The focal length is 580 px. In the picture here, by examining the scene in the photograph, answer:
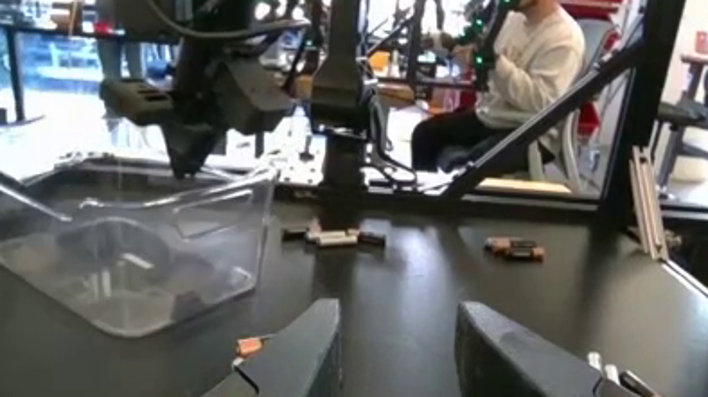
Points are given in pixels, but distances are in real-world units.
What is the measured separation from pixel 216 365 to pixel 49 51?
3797 millimetres

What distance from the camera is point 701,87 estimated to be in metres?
3.368

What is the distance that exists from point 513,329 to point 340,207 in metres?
0.702

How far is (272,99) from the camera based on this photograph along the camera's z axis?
47.3 cm

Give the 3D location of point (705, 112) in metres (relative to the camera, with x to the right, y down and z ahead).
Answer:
(1.810, -0.441, 3.025)

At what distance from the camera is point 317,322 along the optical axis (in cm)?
9.2

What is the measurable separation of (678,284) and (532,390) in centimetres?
70.6

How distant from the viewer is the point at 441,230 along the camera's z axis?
753 millimetres

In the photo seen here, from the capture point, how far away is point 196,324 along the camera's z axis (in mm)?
484

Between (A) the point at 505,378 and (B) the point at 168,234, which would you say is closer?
(A) the point at 505,378

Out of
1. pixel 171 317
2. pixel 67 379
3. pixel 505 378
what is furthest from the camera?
pixel 171 317

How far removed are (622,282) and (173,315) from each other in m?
0.494

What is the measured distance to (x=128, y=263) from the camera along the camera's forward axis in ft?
1.415

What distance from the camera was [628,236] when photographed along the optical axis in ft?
2.699

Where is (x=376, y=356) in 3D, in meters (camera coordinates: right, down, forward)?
(0.018, 0.130, 0.472)

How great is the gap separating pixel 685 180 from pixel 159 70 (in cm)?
318.6

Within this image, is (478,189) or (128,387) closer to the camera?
(128,387)

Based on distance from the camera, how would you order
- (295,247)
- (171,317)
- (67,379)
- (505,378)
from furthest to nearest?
(295,247), (171,317), (67,379), (505,378)

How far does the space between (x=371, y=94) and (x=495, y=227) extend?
0.810 feet

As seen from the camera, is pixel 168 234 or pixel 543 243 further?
pixel 543 243

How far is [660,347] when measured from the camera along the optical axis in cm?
53.4

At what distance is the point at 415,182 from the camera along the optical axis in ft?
2.801

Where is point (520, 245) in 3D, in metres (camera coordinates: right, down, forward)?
(0.201, 0.057, 0.705)
